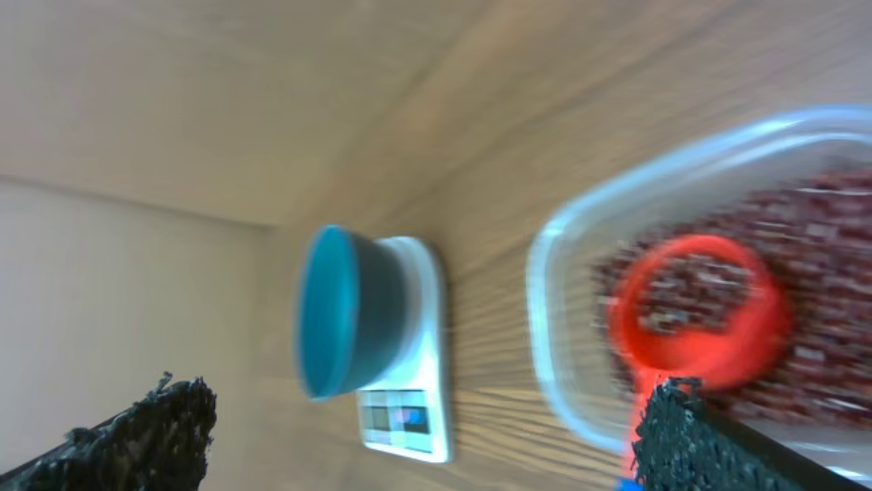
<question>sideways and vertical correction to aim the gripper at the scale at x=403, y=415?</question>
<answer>left 3.0 centimetres, down 26.1 centimetres</answer>
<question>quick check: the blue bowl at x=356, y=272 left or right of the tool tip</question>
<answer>left</answer>
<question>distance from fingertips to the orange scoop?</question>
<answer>12.9 centimetres</answer>
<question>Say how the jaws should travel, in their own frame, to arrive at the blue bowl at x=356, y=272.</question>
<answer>left 6.5 centimetres, down 10.4 centimetres, forward 25.4 centimetres</answer>
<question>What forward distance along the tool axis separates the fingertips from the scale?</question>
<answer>25.2 centimetres</answer>
